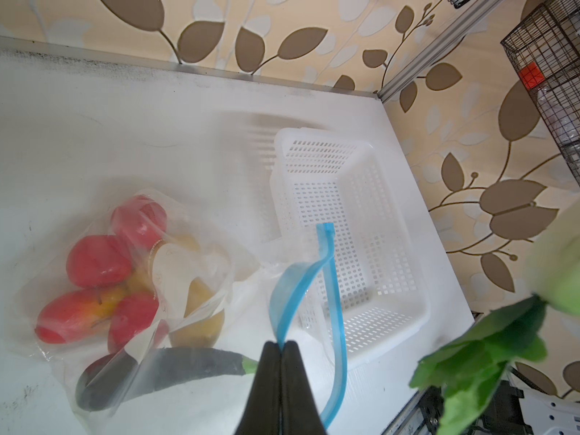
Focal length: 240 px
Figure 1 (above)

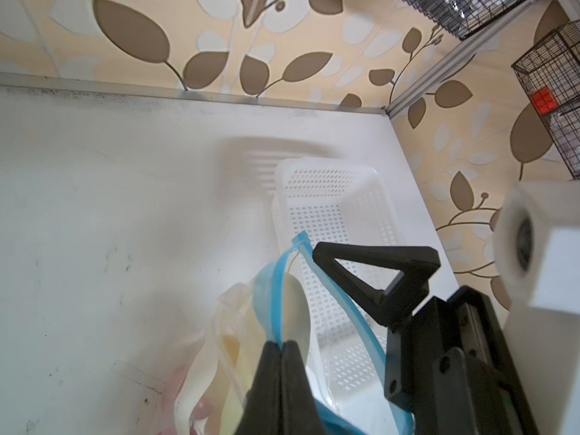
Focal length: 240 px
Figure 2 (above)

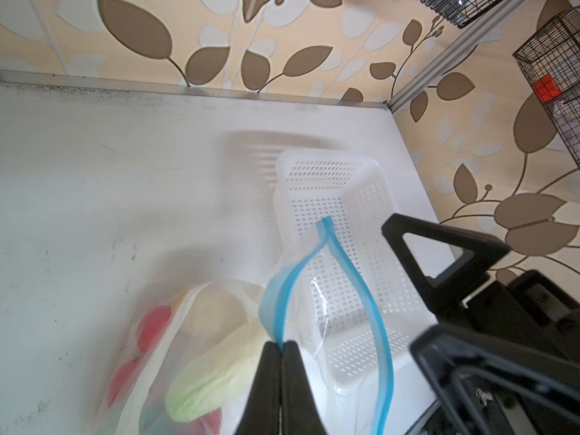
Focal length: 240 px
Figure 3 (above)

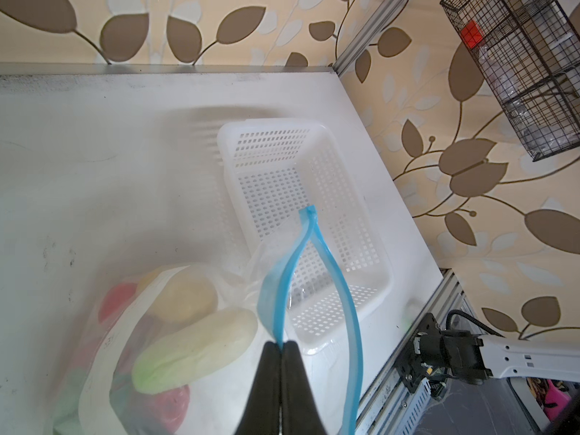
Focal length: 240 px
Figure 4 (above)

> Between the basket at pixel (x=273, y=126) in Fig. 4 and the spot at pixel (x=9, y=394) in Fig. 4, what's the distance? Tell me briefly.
Just about 18.2 inches.
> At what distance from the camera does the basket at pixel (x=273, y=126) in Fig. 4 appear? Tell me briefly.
16.9 inches, roughly.
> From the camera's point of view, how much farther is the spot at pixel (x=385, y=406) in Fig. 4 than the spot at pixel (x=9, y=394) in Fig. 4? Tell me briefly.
The gap is 9.8 inches.
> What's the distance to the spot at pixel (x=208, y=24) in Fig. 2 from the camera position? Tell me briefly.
Around 15.0 inches.
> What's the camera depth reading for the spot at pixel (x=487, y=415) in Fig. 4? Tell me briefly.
Estimated at 25.4 inches.
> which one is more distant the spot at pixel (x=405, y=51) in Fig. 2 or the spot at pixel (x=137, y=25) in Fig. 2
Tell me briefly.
I think the spot at pixel (x=405, y=51) in Fig. 2.
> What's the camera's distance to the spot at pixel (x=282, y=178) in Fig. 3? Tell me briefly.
15.1 inches from the camera.
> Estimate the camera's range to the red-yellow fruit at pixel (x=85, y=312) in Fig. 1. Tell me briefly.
I'd estimate 9.5 inches.
